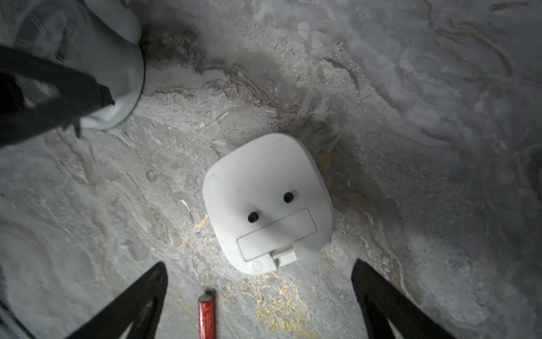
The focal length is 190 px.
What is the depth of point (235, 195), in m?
0.14
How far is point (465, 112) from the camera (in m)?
0.14
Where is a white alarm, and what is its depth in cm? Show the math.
Location: (265, 202)
Edge pixels: (212, 225), (323, 181)
Size in the image = √((323 − 212)² + (225 − 181)²) = 119 px
True size ≈ 8.9 cm
Depth = focal length × true size / size in the image = 190 × 8.9 / 119 = 14.2 cm
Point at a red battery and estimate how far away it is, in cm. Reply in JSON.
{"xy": [206, 314], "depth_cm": 17.4}
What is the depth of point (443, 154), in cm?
14.7
